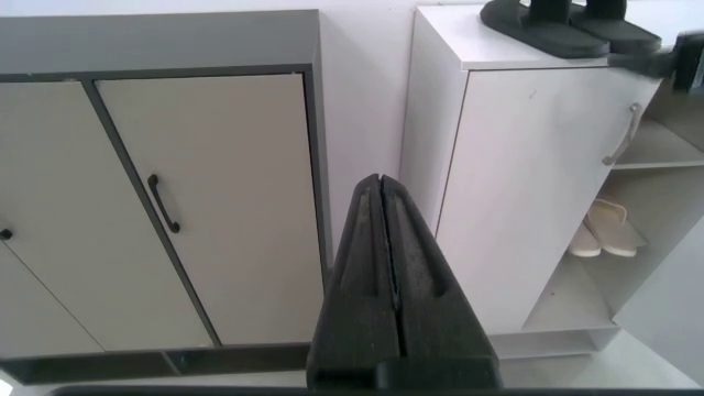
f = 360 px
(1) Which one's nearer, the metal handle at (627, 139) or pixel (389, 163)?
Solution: the metal handle at (627, 139)
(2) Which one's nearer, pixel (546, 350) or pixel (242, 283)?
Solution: pixel (242, 283)
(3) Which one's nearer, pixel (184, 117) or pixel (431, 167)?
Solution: pixel (184, 117)
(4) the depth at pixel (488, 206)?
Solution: 51 centimeters
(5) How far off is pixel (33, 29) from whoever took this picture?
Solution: 49 centimeters
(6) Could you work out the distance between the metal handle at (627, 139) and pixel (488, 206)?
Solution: 18 centimeters
